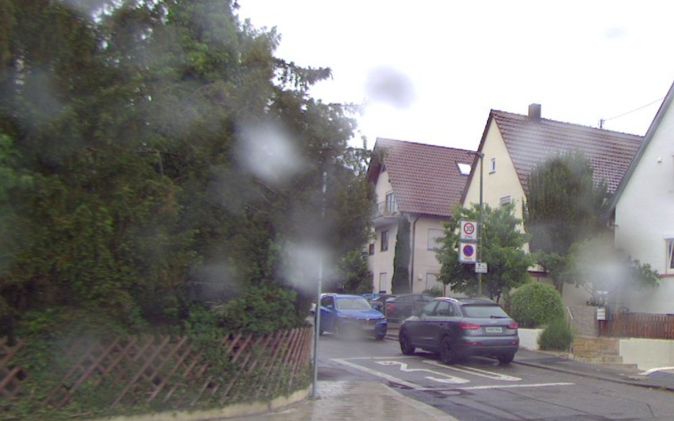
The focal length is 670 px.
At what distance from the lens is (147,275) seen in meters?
7.36

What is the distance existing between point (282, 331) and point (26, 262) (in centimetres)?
304

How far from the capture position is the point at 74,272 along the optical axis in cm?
684

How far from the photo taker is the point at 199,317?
7652mm

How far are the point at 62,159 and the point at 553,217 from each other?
20.4 m

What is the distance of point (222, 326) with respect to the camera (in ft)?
25.6

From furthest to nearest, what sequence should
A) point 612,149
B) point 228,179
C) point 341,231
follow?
point 612,149, point 341,231, point 228,179

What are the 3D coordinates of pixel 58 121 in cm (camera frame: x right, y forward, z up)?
(-261, 681, 79)

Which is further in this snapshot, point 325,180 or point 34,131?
point 325,180

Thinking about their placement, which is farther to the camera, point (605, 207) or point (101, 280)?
point (605, 207)

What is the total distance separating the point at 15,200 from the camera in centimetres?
672

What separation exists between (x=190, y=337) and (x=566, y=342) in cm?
1371

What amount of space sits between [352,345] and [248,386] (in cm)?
1086

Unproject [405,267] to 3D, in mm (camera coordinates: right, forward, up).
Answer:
(4365, 41978, -3449)

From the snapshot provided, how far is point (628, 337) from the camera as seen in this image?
62.3 feet

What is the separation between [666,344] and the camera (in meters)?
19.4

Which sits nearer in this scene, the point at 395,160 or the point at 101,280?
the point at 101,280

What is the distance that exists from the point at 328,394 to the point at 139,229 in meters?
3.48

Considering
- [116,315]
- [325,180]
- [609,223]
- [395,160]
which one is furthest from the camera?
[395,160]

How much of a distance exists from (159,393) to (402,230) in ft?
117

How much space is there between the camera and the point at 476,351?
17079 mm

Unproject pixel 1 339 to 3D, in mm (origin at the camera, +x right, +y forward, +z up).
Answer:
(-3213, 6795, -1220)

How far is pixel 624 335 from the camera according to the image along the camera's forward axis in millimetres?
18968
